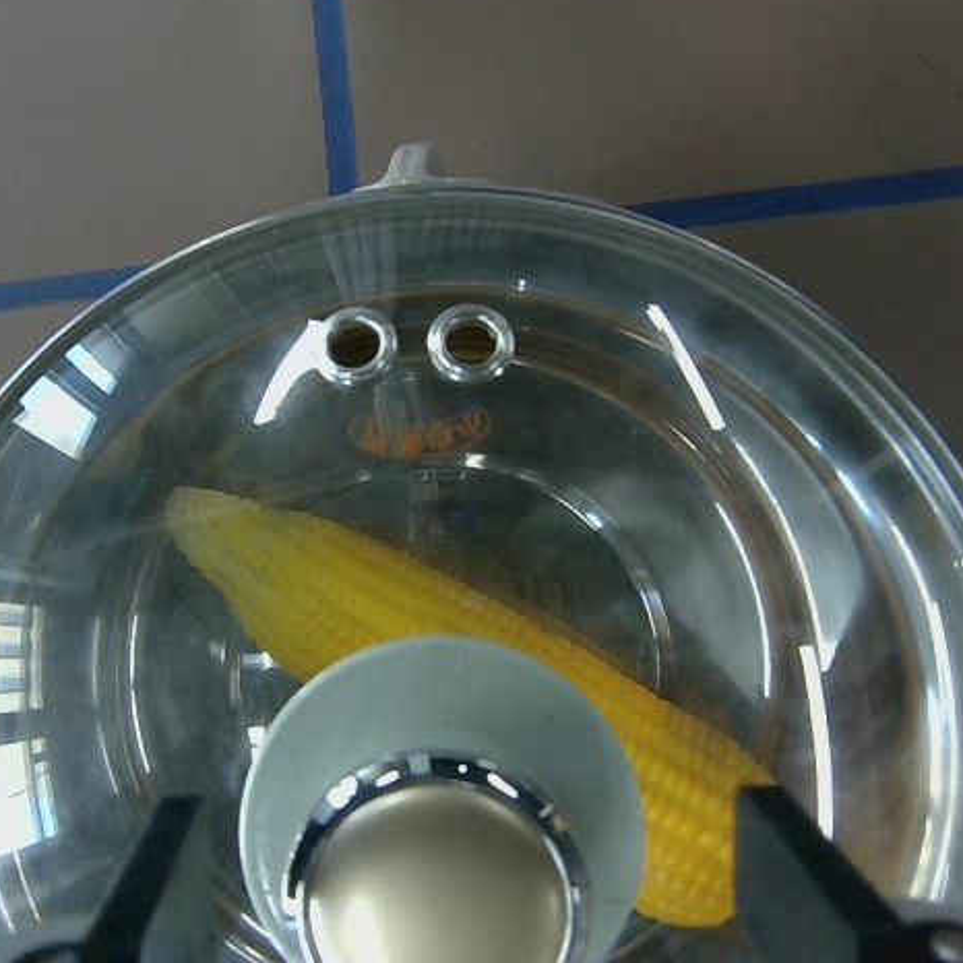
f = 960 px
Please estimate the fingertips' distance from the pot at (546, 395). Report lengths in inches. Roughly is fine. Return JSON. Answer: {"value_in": 5}
